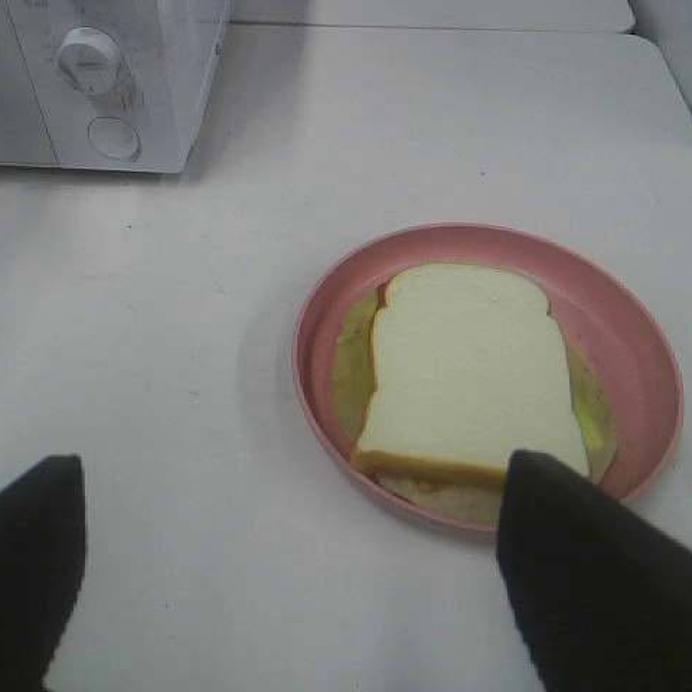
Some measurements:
As the frame is displayed, does the round button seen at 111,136 sit down or up from the pink plate seen at 601,317? -> Up
Taking the pink plate seen at 601,317 as reference, does the round button lie to the right or left of it in the picture? -> Left
Does the round button span less than 5.7 cm in width? -> Yes
